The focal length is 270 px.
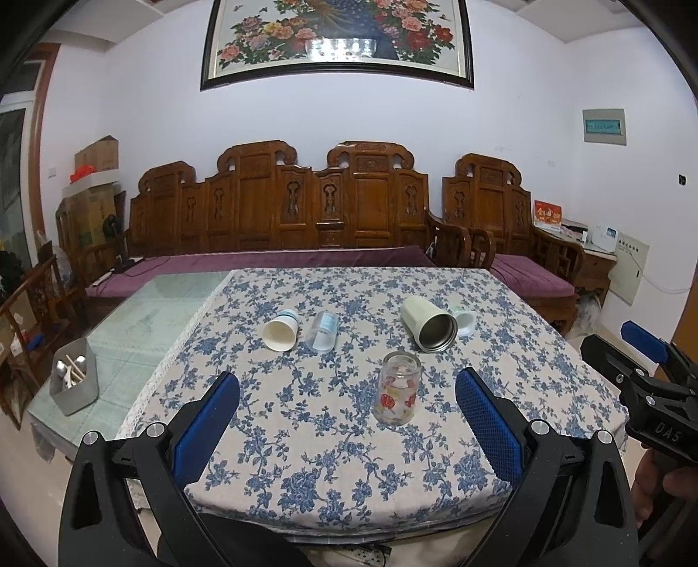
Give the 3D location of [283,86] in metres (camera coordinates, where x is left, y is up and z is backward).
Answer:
(0.402, 1.306, -1.253)

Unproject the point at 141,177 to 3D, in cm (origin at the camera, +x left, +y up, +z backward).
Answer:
(151.3, 86.8, -138.2)

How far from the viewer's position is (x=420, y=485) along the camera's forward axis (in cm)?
27.7

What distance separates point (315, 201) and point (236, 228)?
518 millimetres

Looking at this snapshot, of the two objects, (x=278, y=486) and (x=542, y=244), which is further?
(x=542, y=244)

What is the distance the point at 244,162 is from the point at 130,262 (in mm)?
1021

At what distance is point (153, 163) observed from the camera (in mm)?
1379

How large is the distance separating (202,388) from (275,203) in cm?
131.5

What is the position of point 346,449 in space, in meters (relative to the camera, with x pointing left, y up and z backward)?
(0.003, -0.214, -0.333)

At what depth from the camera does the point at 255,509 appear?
0.239 metres

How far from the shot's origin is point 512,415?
0.074m

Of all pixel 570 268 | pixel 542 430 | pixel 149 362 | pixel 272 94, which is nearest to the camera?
pixel 542 430

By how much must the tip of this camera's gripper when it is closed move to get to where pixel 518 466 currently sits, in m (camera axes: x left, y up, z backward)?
(-0.050, -0.015, 0.075)

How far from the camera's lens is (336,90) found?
50.63 inches

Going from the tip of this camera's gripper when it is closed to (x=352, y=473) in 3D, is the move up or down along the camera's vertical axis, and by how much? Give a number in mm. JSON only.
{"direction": "down", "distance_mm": 199}

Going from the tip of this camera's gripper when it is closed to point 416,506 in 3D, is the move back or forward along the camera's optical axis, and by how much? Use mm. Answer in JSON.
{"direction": "forward", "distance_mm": 120}

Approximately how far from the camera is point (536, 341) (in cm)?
54.9

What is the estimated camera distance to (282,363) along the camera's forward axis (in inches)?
19.69

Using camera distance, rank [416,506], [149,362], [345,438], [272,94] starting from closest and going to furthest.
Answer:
[416,506], [345,438], [149,362], [272,94]

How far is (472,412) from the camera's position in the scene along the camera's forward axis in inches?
3.68

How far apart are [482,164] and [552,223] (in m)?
0.715

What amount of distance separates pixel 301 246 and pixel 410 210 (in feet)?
2.264

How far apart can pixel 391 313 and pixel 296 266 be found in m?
0.736

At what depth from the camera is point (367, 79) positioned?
125.4 centimetres

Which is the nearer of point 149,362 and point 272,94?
point 149,362

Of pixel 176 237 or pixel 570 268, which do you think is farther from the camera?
pixel 176 237

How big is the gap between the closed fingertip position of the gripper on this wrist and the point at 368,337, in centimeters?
45.8
